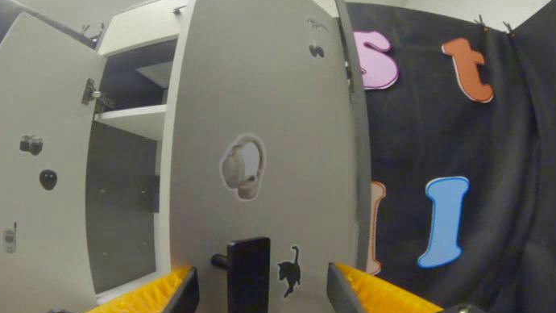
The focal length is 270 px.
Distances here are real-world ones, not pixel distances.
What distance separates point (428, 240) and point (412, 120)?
38.2 centimetres

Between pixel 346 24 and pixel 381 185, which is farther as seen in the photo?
pixel 381 185

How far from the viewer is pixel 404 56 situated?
2.209ft

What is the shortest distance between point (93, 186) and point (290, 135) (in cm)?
43.7

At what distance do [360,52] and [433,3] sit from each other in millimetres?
1209

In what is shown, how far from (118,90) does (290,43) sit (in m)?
0.454

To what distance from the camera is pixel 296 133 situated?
0.236 meters

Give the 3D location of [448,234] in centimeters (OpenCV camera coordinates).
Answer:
(49.5, 24.7, 59.6)

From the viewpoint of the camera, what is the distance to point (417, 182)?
2.054 ft

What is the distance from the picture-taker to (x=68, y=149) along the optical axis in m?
0.355

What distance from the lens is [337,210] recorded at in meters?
0.278

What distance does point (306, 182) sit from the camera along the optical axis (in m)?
0.240

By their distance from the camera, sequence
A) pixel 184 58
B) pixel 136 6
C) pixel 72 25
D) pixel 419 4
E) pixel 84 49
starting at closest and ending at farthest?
1. pixel 184 58
2. pixel 84 49
3. pixel 136 6
4. pixel 72 25
5. pixel 419 4

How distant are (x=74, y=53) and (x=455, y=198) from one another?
3.287 feet

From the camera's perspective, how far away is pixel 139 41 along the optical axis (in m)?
0.421

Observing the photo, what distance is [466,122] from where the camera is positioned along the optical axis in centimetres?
62.2

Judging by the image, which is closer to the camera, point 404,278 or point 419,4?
point 404,278

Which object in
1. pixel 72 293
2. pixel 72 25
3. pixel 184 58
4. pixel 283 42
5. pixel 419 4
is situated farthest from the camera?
pixel 419 4

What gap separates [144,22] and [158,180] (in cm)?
48.4

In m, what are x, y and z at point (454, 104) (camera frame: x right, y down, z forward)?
(0.530, -0.177, 0.632)

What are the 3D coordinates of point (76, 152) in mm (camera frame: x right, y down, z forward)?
(-374, -10, 375)

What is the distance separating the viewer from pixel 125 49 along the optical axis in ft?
1.407

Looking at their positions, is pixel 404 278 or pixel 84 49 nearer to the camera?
pixel 84 49
